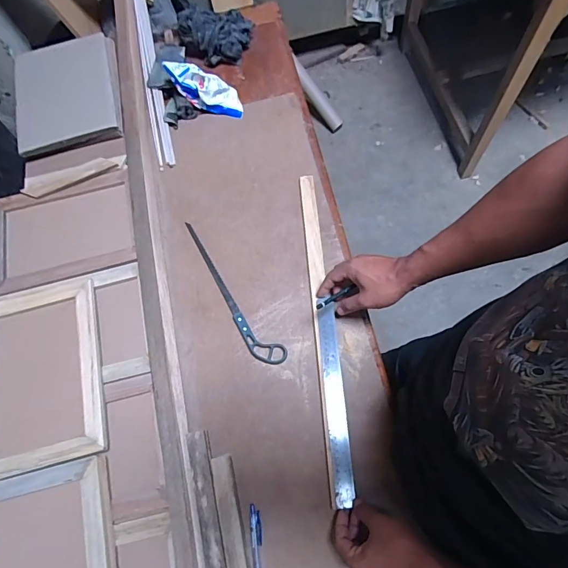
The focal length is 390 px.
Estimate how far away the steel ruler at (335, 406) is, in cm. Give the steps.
Opposite edges: (322, 306), (345, 509)
Physical span ~ 32.3 cm
Apparent span = sqrt((345 - 322)**2 + (509 - 306)**2) = 204 px
Depth = focal length * physical span / apparent span = 390 * 32.3 / 204 = 61.7 cm
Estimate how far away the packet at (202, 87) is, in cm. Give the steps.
Opposite edges: (163, 67), (243, 107)
Physical span ~ 18.5 cm
Apparent span = sqrt((243 - 163)**2 + (107 - 67)**2) = 89 px
Depth = focal length * physical span / apparent span = 390 * 18.5 / 89 = 81.1 cm
